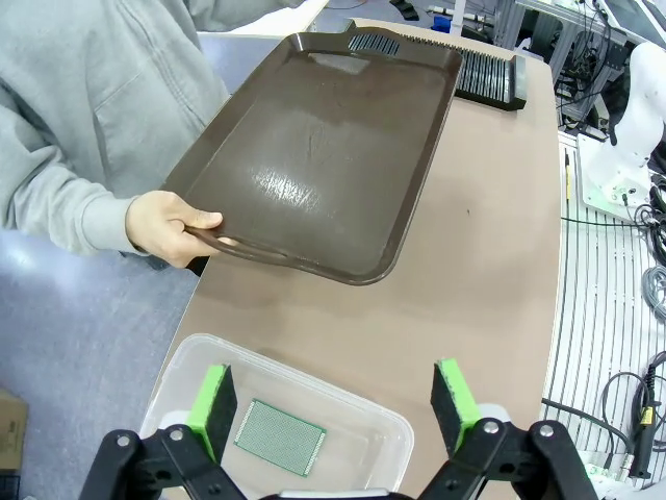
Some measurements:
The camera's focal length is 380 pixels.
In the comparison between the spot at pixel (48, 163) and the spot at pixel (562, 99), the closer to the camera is the spot at pixel (48, 163).
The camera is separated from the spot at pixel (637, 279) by 70.2 centimeters.
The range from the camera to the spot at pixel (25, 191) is 39.9 centimeters.
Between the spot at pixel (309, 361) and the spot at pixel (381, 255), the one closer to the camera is the spot at pixel (381, 255).
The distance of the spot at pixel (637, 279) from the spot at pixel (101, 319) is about 194.7 centimeters.
